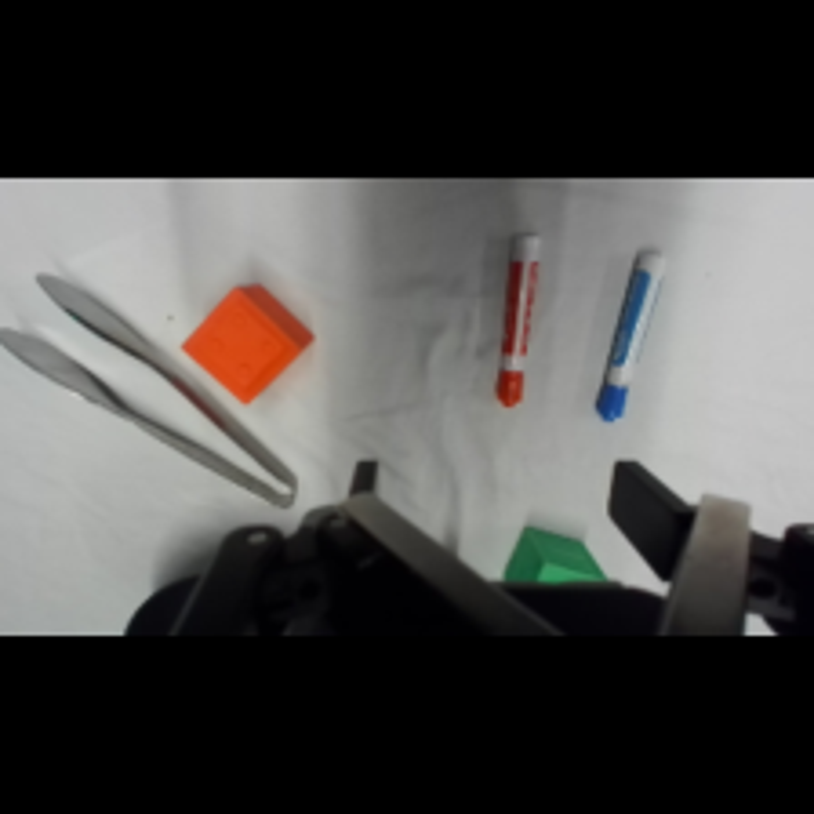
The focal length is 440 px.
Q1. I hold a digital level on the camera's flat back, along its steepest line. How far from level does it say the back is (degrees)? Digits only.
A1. 17

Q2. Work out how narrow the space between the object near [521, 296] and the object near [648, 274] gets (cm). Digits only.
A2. 6.2

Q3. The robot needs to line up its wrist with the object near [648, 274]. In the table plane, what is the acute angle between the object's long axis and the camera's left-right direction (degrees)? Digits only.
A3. 81

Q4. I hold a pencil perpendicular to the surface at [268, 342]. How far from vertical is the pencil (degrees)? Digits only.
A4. 2

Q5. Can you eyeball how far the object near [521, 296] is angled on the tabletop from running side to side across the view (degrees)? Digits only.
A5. 88

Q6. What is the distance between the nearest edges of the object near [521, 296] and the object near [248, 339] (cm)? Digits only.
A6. 14.5

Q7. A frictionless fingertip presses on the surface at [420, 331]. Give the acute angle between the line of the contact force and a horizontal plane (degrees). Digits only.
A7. 90

